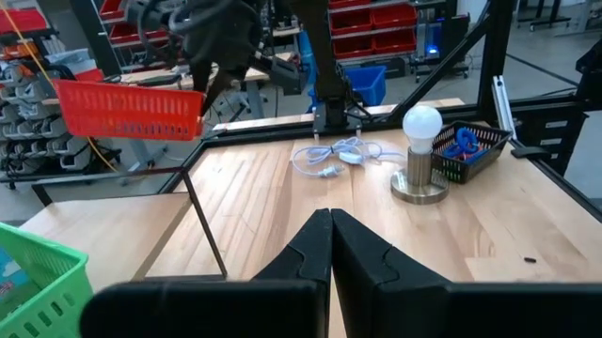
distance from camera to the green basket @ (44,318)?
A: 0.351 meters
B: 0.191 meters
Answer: B
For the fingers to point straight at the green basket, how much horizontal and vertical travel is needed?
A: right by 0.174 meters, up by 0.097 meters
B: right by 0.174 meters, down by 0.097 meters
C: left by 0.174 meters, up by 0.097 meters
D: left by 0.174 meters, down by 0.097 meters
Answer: D
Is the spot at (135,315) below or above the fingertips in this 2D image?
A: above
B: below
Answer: B
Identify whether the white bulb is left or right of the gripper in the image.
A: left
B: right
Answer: B
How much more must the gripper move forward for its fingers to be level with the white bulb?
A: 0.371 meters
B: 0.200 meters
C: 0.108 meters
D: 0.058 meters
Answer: A
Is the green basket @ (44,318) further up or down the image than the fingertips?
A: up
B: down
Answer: B
